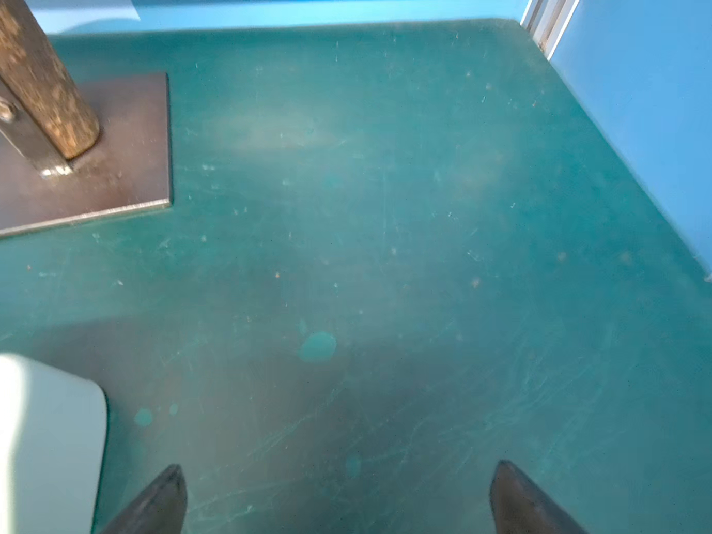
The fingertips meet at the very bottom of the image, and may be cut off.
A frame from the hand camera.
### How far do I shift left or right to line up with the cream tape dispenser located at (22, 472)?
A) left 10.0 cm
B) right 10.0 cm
A

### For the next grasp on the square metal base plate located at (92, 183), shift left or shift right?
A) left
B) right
A

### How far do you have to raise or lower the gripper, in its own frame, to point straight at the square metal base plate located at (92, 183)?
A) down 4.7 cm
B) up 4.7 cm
B

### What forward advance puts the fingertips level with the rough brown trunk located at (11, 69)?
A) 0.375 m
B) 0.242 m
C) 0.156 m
C

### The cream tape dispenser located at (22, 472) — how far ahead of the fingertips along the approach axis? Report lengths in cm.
1.4 cm

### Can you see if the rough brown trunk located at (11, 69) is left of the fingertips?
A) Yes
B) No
A

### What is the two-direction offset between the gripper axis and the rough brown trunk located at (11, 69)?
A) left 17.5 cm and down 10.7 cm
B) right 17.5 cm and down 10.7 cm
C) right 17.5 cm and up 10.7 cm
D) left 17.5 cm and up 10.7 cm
D

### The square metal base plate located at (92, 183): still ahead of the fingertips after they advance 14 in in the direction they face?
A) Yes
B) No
B

